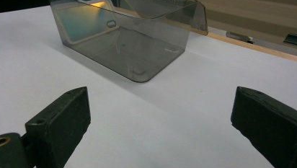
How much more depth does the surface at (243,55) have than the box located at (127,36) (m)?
around 0.137 metres
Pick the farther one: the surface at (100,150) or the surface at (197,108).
the surface at (197,108)
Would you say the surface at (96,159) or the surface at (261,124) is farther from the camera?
the surface at (96,159)
